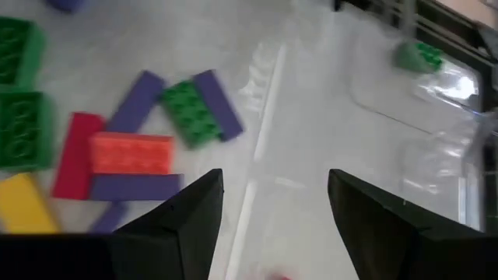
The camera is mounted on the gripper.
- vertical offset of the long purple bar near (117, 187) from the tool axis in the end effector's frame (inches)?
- 2.3 in down
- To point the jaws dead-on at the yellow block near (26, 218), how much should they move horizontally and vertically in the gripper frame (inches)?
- 7.2 in to the left / 2.7 in down
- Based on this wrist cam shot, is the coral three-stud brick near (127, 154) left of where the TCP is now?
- yes
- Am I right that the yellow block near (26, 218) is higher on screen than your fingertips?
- no
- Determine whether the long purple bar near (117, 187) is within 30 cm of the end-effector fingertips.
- yes
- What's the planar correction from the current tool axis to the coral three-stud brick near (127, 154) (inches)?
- 4.5 in to the left / 1.2 in down
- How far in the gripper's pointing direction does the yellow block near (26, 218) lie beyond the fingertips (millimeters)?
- 66 mm
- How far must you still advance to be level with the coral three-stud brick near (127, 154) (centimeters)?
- 10.2 cm
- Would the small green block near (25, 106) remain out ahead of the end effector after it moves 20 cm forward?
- no
